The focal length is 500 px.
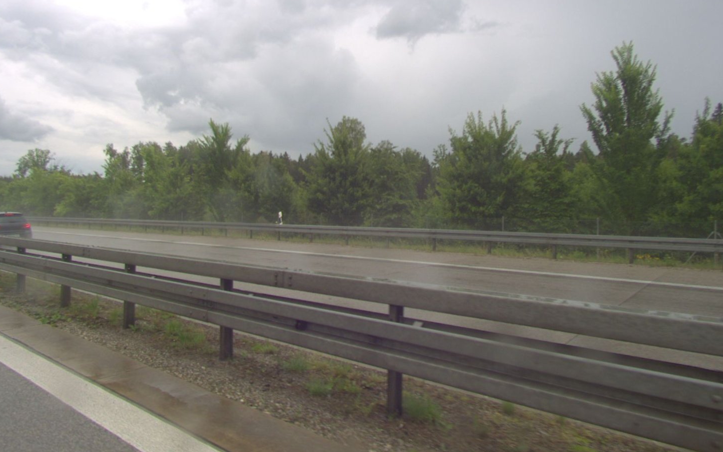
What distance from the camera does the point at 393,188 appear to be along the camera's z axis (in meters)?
23.5

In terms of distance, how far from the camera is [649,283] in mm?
10871

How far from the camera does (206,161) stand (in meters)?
30.6

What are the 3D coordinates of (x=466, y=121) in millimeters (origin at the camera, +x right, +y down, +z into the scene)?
(4261, -4166, 20614)

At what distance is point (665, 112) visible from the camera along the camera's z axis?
15.8 m

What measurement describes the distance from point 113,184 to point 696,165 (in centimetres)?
3909

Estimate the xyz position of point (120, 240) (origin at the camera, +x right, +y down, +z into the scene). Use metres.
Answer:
(-12.61, 0.74, 25.46)

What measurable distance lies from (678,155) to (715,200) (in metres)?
1.73

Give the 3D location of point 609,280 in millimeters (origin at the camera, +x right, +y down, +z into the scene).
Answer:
(5370, 1141, 11290)

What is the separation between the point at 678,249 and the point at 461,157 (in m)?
9.50

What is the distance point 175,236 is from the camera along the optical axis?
27.2m

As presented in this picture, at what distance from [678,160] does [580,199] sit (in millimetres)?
3197

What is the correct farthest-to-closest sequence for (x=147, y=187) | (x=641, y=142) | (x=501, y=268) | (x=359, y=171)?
(x=147, y=187)
(x=359, y=171)
(x=641, y=142)
(x=501, y=268)

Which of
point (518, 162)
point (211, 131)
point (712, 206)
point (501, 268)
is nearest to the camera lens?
point (501, 268)

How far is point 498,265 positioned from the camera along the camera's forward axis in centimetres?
1367

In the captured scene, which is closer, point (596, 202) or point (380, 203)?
point (596, 202)

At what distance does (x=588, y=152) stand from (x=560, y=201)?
6.30 ft

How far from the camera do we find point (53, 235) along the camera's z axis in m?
17.8

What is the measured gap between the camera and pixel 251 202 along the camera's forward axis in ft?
92.4

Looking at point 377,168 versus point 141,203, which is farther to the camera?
point 141,203

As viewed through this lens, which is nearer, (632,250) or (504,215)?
(632,250)

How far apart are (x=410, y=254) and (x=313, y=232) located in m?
5.29

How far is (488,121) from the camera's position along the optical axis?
66.6 feet
